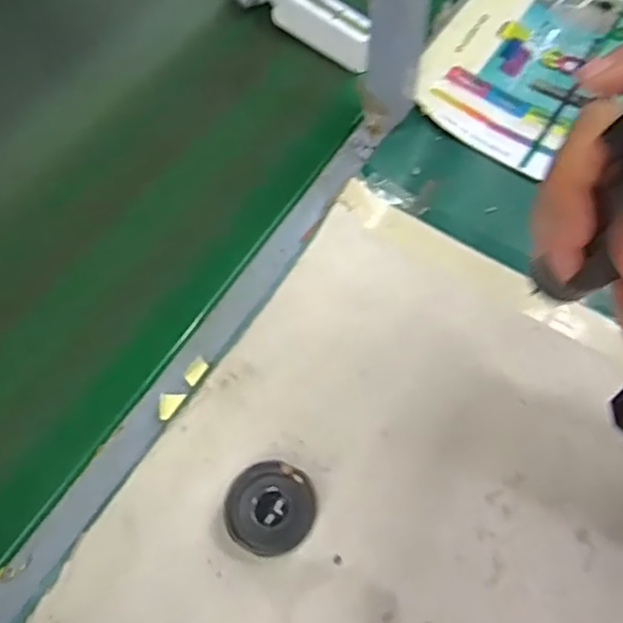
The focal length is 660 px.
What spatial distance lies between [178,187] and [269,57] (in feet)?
0.651

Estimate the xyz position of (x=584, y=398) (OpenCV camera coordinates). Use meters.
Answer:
(0.174, 0.054, 0.414)

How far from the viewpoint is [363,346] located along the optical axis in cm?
43.2

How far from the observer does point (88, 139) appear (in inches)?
22.30

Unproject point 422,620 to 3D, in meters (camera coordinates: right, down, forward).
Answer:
(0.061, 0.165, 0.370)

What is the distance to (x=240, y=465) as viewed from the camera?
40.8 centimetres

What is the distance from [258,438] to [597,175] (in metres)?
0.264

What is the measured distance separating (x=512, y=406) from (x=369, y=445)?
95mm

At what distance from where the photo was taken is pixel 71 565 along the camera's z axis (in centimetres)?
38.2

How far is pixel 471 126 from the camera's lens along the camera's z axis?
506 millimetres

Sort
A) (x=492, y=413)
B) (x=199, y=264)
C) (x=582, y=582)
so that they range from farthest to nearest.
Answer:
(x=199, y=264) → (x=492, y=413) → (x=582, y=582)

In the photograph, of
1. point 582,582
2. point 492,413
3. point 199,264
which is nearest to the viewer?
point 582,582

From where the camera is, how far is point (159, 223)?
45.1cm

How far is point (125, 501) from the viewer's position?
39.3cm

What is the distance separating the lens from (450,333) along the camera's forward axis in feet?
1.444

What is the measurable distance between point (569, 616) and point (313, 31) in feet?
1.540

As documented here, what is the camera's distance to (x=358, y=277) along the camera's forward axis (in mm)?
451

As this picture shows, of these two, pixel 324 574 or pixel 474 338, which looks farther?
pixel 474 338

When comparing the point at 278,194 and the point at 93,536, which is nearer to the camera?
the point at 93,536

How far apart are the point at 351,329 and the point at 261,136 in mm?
154

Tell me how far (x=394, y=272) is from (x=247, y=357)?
0.117 m

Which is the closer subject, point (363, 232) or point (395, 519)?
point (395, 519)

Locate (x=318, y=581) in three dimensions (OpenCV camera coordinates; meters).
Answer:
(0.005, 0.146, 0.380)
